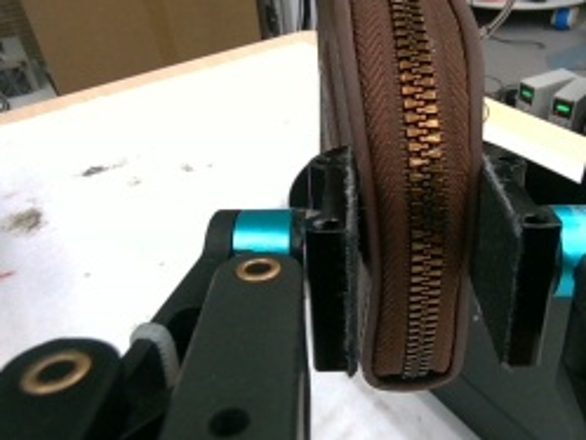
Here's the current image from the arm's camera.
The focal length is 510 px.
checking depth order, the spot at pixel (227, 69) or the spot at pixel (5, 323) nearer the camera? Reply in plain English.
The spot at pixel (5, 323) is in front.

Say whether the spot at pixel (144, 55) sits closer to the lens than the spot at pixel (198, 285) does. Write 1 for yes and 0 for no.
0

Camera-to-spot at pixel (441, 45) range in inches? Reply in plain English.
I'd say 3.9 inches.

Where along the depth axis is the spot at pixel (354, 180), counting from the camera in inches? Reply in plain English.
I'd estimate 4.0 inches.

Check whether the distance from the camera to the spot at pixel (413, 76) is below 3 inches. Write 1 for yes and 0 for no.
0

